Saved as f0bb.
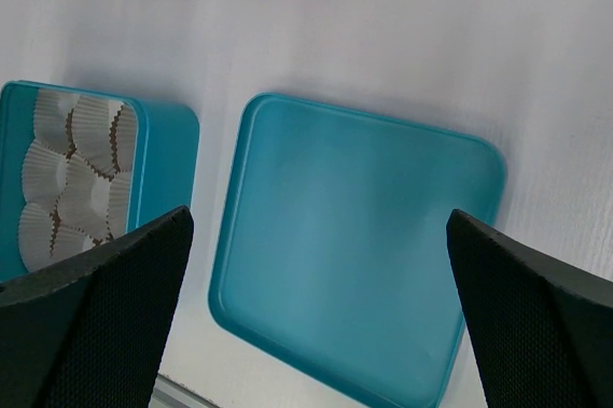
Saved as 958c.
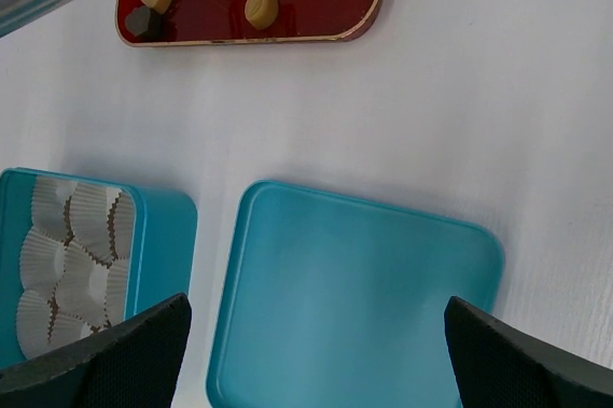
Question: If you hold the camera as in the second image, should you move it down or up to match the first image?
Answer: down

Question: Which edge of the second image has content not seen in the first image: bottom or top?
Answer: top

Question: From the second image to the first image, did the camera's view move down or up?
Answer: down

